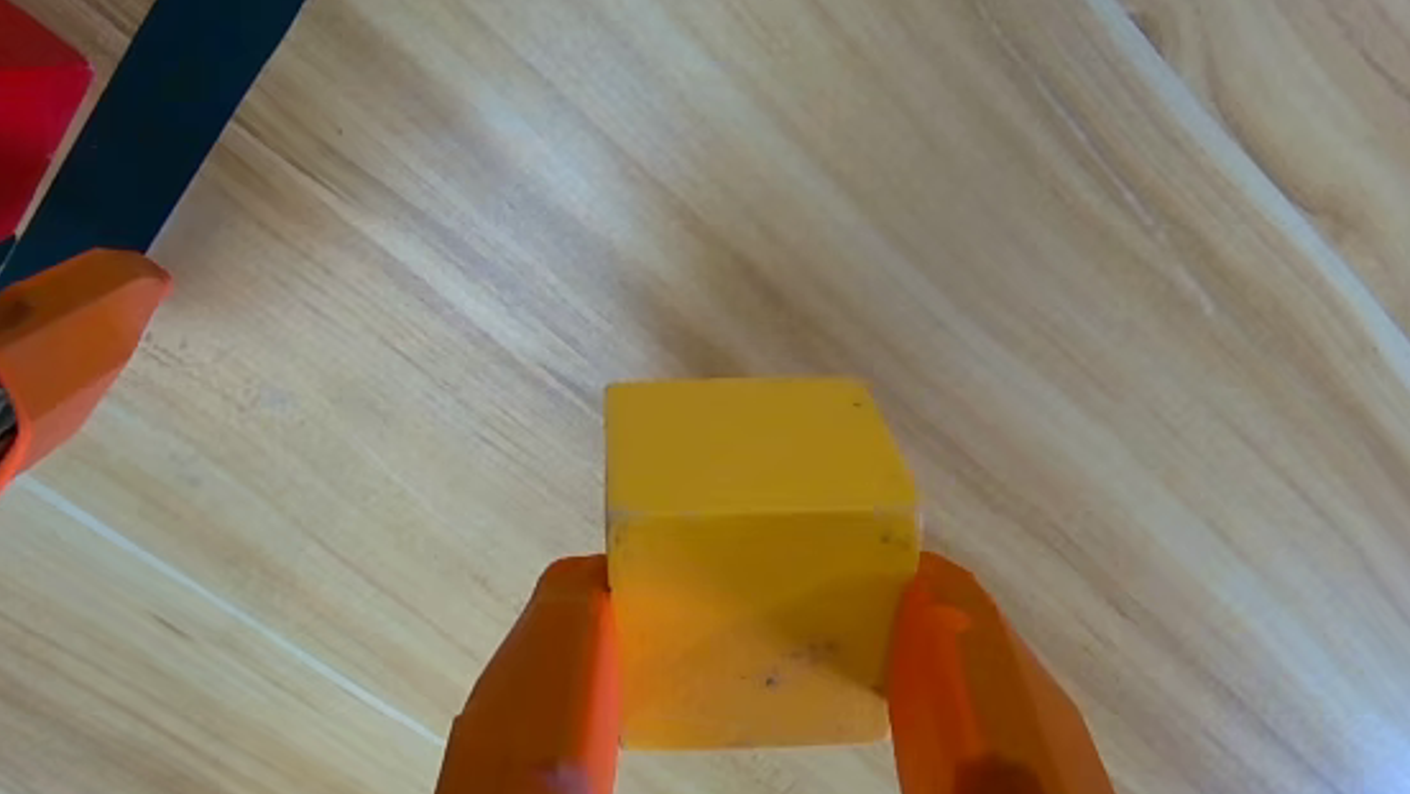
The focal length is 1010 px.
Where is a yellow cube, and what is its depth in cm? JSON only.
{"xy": [765, 499], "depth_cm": 12.9}
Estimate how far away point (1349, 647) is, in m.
0.244
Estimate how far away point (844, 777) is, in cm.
26.1
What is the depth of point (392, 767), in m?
0.258
